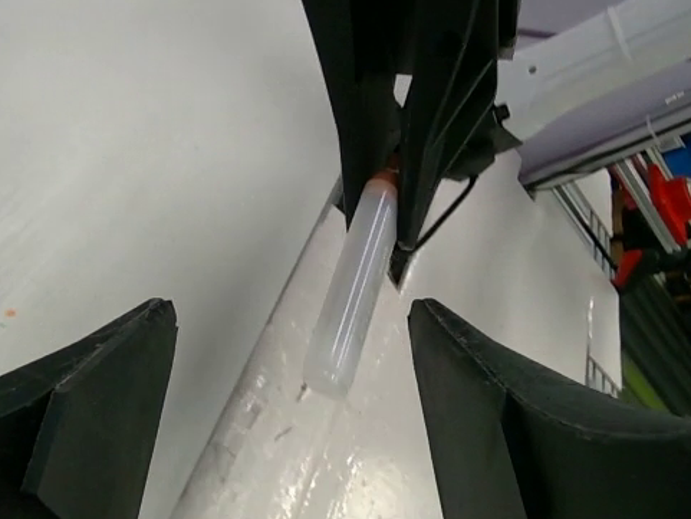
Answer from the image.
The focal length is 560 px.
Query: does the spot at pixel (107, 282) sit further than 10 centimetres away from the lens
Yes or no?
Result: Yes.
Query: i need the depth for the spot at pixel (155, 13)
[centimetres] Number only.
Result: 42.8
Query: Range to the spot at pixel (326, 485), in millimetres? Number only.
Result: 415
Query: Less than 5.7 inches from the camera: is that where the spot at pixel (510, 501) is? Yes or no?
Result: Yes.
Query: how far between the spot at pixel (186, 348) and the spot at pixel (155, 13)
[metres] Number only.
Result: 0.264
